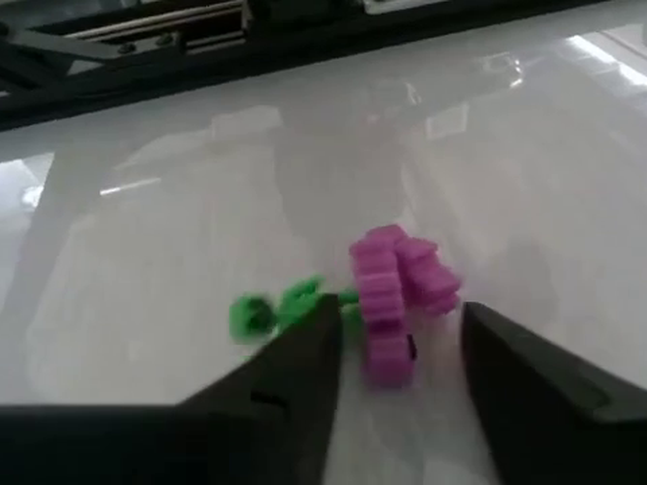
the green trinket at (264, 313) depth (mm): 133
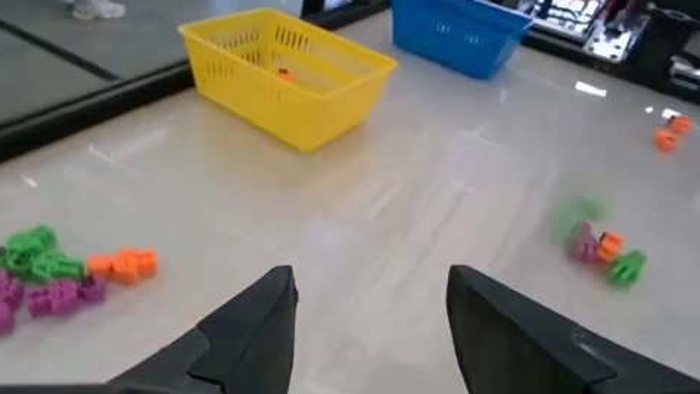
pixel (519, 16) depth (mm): 606
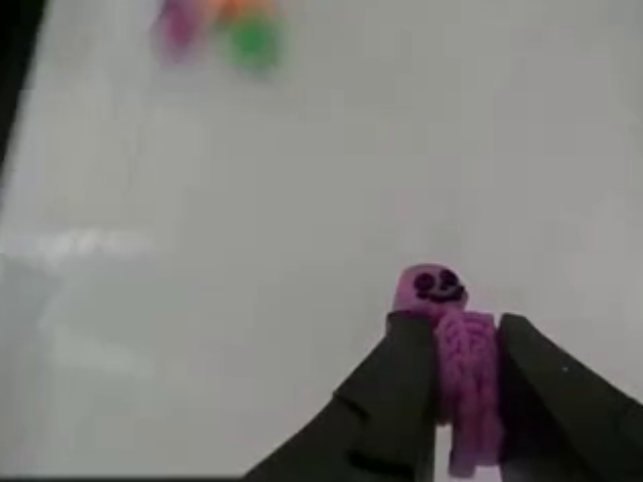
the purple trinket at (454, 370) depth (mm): 94
